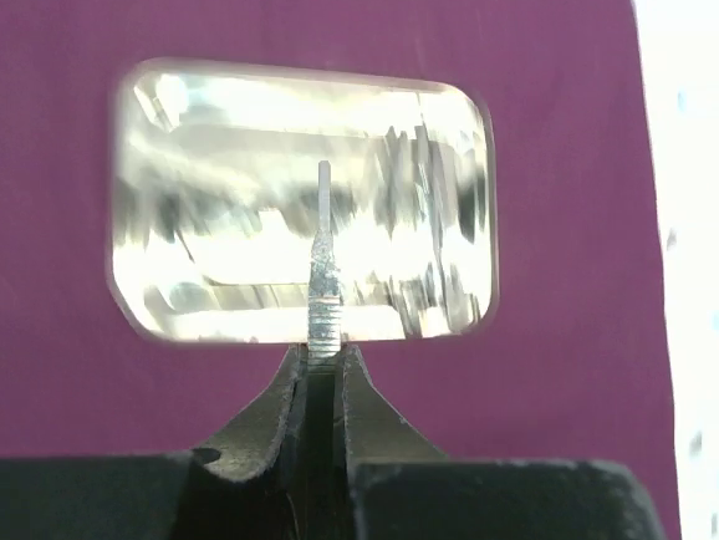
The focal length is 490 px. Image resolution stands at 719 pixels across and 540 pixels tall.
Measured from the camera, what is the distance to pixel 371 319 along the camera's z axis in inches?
12.48

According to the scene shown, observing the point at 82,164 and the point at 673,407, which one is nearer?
the point at 82,164

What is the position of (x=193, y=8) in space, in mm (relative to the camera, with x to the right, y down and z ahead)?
(-103, -163, 299)

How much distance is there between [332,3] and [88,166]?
0.19m

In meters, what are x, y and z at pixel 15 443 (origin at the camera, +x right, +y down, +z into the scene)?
(-0.190, 0.096, 0.262)

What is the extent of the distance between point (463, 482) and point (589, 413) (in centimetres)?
37.3

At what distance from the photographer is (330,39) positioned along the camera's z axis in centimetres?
32.2

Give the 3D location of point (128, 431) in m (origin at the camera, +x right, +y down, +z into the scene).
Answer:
(-0.134, 0.093, 0.277)

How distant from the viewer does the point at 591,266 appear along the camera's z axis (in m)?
0.36

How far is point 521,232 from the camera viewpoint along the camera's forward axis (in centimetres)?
35.1

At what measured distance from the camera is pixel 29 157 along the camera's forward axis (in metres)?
0.27

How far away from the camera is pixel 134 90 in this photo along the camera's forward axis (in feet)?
0.94

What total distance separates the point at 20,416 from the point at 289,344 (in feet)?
0.50

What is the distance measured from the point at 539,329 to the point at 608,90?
19.6 cm

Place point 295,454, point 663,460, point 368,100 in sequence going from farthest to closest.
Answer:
point 663,460 > point 368,100 > point 295,454

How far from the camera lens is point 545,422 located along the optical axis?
346 mm

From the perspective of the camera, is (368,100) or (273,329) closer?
(273,329)

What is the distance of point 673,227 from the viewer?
1.270 feet

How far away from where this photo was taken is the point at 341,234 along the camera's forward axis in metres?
0.32

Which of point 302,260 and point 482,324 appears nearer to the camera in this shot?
point 302,260

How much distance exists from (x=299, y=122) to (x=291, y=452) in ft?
0.88

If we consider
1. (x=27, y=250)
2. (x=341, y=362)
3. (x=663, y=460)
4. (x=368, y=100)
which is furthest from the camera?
(x=663, y=460)

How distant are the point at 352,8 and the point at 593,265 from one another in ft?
0.83
